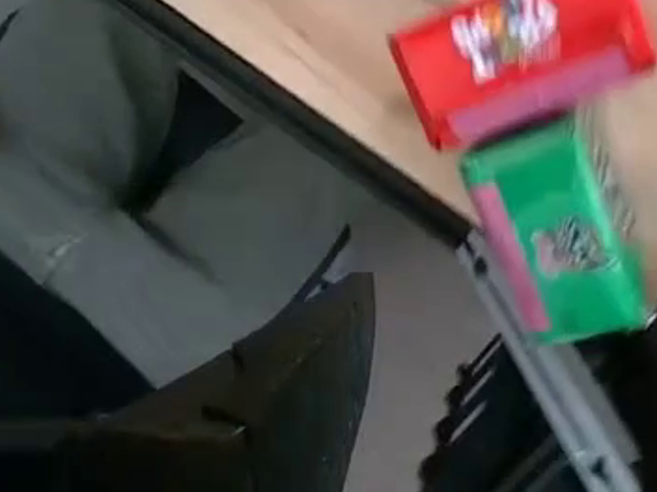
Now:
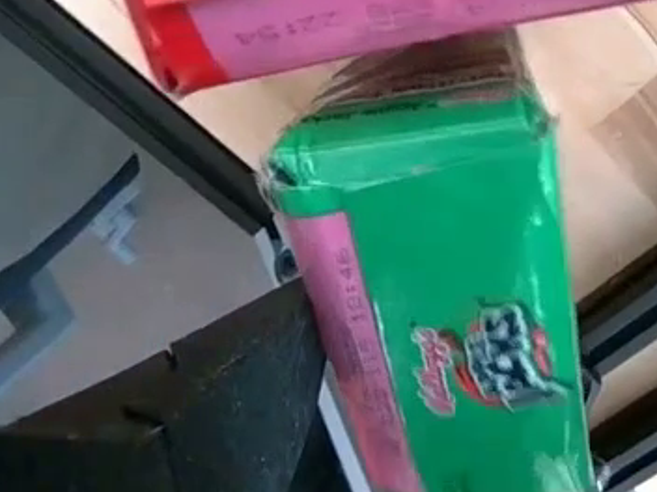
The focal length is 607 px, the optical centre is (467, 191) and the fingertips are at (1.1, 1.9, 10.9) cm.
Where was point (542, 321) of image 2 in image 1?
[592, 222]
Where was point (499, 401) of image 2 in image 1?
[579, 267]
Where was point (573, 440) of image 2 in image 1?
[628, 286]
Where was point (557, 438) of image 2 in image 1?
[617, 286]
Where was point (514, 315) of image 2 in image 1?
[576, 218]
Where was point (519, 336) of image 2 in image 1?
[582, 229]
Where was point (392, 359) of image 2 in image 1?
[524, 252]
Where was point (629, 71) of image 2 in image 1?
out of view
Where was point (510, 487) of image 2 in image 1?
[597, 319]
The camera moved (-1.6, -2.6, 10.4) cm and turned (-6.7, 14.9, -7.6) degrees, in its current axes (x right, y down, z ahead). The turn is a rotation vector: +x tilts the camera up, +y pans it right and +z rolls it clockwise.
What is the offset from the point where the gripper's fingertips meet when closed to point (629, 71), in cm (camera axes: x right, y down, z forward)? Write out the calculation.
Match in image 1: out of view, so can't triangulate
Estimated depth ≈ 19.5 cm
Right of the camera = (x - centre x) · depth / focal length = (629 - 467) · 19.5 / 607 = 5.2 cm
Down from the camera = (y - centre y) · depth / focal length = (71 - 191) · 19.5 / 607 = -3.9 cm
From the fingertips = (right, down, depth) - fingertips = (5.2, -3.9, 19.5) - (1.1, 1.9, 10.9) = (4.1, -5.8, 8.6) cm
Between the fingers? no
